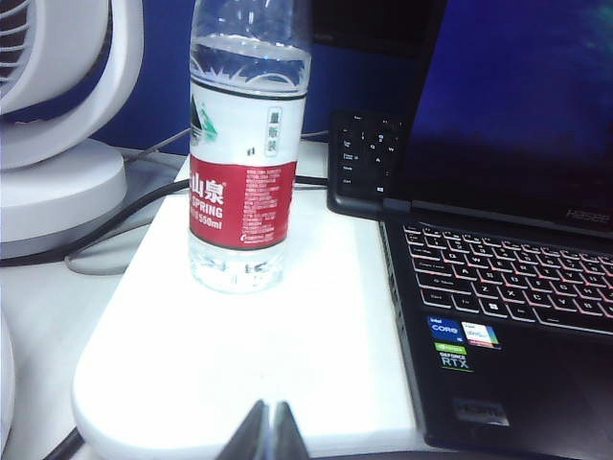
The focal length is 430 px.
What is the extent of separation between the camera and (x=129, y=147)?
60.3 cm

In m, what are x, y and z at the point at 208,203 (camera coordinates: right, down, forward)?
(-0.061, -0.016, 0.250)

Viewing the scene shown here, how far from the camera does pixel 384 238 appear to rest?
35.9 cm

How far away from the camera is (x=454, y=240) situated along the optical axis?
355 millimetres

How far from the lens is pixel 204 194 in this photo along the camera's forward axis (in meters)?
0.249

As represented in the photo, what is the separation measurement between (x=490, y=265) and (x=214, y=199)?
0.211 metres

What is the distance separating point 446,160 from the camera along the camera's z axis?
0.366 m

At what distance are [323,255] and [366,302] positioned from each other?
0.061m

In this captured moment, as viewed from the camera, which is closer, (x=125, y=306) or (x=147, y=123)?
(x=125, y=306)

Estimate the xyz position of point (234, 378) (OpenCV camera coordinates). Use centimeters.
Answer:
(-4.1, 7.4, 22.1)

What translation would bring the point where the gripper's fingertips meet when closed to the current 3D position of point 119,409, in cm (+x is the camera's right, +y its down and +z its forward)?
(-7.8, 4.2, 10.0)

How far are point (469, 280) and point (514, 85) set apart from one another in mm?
155

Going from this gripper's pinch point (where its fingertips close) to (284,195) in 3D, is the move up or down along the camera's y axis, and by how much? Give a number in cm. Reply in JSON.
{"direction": "up", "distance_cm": 5.9}

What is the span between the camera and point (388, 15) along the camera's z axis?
41.4cm

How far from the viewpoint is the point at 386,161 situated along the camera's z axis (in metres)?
0.441

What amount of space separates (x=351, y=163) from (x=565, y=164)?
185mm

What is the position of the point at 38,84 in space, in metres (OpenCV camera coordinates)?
(-0.200, -0.106, 0.317)

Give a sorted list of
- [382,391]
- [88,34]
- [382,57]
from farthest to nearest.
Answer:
[382,57] > [88,34] > [382,391]

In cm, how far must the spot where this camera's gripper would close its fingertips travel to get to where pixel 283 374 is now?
13.8

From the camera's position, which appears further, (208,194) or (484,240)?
(484,240)

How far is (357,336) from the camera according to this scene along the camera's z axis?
0.859 ft

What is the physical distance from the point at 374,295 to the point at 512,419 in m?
0.117

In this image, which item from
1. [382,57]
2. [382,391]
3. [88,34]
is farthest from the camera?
[382,57]

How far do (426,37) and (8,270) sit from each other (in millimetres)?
365

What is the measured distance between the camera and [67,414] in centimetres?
24.0

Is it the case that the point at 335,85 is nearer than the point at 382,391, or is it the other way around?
the point at 382,391

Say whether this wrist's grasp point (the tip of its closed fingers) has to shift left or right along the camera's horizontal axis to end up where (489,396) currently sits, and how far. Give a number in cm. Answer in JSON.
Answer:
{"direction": "right", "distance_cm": 9.6}
